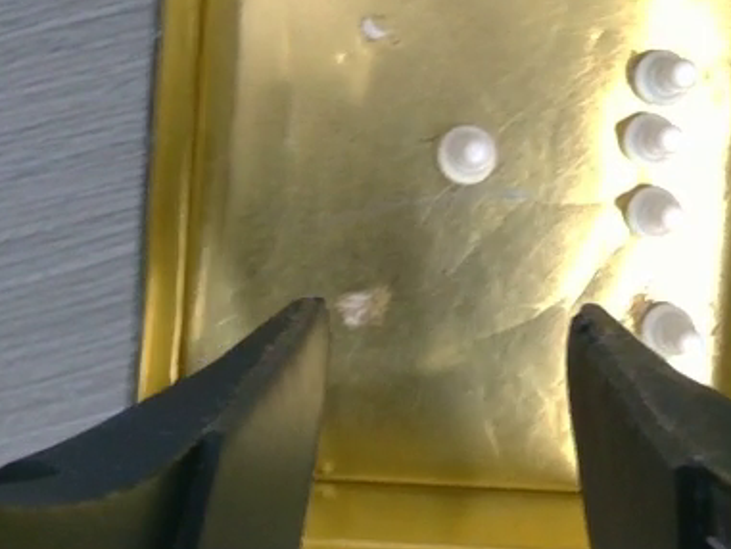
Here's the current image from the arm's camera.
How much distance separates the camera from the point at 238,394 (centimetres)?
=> 10.2 cm.
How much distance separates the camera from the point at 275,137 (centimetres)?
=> 22.9 cm.
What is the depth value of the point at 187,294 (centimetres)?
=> 23.5 cm.
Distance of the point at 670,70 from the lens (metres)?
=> 0.209 m.
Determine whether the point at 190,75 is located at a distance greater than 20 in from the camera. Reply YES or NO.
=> NO.
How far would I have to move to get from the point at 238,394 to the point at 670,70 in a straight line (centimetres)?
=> 15.9 cm.
